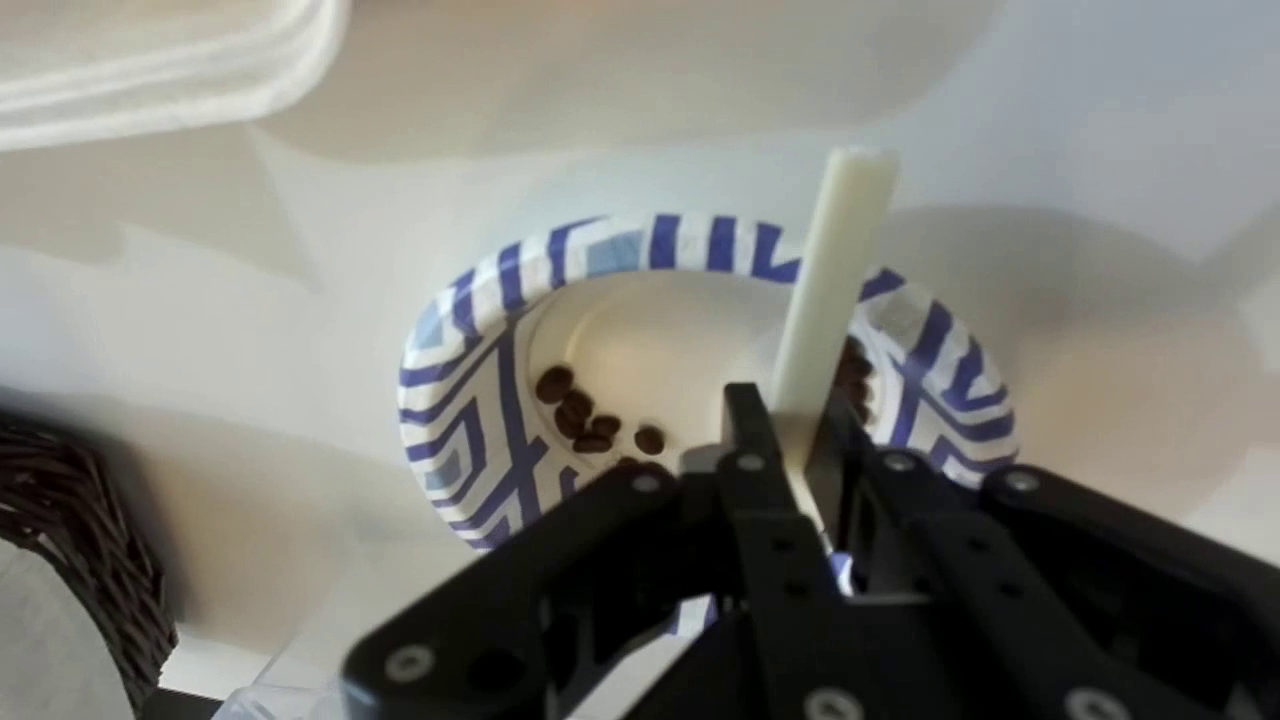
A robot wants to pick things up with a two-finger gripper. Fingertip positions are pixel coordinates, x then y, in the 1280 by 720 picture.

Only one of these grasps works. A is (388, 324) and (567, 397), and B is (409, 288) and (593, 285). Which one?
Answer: A

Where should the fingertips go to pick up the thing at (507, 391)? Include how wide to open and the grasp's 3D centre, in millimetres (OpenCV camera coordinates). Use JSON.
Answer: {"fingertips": [[402, 260], [578, 336]], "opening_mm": 47, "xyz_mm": [-39, -16, 186]}

